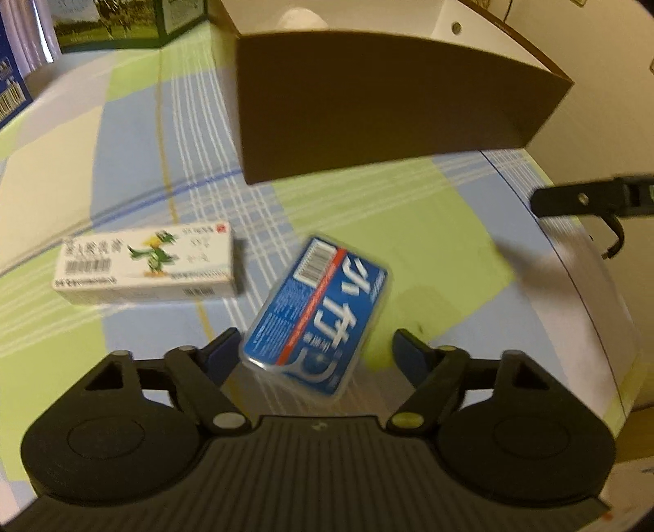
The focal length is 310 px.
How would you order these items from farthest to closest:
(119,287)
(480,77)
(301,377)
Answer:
(480,77), (119,287), (301,377)

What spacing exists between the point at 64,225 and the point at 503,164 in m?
0.428

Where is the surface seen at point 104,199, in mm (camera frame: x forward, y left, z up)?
(198, 174, 49)

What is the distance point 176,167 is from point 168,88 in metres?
0.132

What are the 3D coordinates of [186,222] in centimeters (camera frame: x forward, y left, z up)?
(20.0, 9.4, 2.8)

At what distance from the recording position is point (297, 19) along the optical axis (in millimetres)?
253

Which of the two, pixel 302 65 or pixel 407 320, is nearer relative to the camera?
pixel 302 65

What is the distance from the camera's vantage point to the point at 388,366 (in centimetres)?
17.4

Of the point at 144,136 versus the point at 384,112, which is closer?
the point at 384,112

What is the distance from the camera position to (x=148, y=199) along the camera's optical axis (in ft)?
0.668

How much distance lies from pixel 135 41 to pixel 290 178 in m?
0.358

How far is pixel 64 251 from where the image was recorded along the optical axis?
0.152m

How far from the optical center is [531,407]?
0.055m

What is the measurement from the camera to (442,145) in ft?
0.818

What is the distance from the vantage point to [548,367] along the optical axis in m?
0.182

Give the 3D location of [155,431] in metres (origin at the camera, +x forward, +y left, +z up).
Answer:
(0.051, 0.035, -0.036)

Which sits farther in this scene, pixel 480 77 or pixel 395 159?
pixel 395 159

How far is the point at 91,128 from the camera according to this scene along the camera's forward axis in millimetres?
230

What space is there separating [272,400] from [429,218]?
173 millimetres

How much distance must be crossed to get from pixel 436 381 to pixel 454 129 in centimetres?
22.9

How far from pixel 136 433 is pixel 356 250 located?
17.6cm

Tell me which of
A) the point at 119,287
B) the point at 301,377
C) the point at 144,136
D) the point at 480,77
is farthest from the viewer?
the point at 144,136

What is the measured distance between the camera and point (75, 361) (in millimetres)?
145
